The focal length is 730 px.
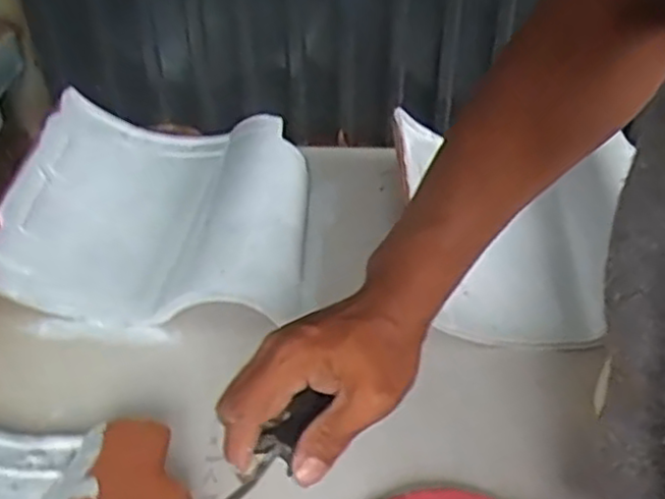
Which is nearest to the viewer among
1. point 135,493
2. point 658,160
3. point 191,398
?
point 658,160

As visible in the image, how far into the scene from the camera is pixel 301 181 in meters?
0.874

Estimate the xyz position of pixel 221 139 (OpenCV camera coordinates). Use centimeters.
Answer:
(-13.9, -13.9, 91.1)

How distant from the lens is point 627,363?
12.89 inches

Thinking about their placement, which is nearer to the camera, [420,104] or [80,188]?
[80,188]

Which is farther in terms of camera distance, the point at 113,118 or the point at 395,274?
the point at 113,118

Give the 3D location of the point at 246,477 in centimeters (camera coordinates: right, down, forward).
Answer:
(-4.8, 12.8, 41.0)

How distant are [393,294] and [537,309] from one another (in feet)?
1.020

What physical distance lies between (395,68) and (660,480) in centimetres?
75.1

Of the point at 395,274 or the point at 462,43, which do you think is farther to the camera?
the point at 462,43

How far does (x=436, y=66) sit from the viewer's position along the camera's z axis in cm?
94.0

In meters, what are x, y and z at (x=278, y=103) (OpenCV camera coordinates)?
(-0.076, -0.205, 1.021)

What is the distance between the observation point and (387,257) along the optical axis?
44.0 cm

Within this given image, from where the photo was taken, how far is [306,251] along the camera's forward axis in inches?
30.53

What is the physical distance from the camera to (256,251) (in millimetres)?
749

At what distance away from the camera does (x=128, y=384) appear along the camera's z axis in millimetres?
643

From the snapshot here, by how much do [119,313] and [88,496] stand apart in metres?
0.249

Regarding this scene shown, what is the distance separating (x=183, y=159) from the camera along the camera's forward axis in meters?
0.900

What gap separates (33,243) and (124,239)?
0.095m

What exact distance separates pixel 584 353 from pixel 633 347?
0.393m

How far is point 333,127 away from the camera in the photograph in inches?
40.41

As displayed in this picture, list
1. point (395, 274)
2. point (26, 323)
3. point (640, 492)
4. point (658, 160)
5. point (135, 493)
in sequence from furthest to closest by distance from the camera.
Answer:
point (26, 323), point (135, 493), point (395, 274), point (640, 492), point (658, 160)

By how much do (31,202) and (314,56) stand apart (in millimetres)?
454
